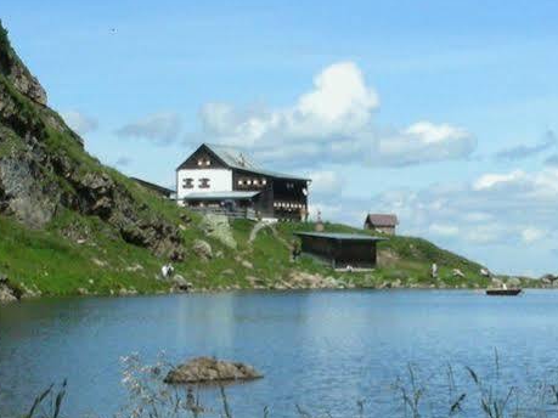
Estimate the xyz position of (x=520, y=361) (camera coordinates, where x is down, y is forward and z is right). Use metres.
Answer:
(6.14, 44.38, 9.76)

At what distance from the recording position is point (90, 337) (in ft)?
182

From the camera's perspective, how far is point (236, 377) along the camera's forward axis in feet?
135

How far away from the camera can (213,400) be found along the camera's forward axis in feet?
110

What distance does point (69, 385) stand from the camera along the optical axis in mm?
35305

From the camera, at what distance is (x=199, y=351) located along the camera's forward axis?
52.4 m

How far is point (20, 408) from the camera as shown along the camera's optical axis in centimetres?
3055

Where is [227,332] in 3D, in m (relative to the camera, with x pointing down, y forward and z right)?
(7.36, 66.39, -3.03)

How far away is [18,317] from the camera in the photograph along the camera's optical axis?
215 feet

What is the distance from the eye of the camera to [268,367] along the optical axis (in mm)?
45954

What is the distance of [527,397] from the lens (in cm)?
2873

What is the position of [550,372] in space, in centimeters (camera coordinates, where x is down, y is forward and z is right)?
(587, 3951, 975)

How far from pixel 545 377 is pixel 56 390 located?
1576 cm
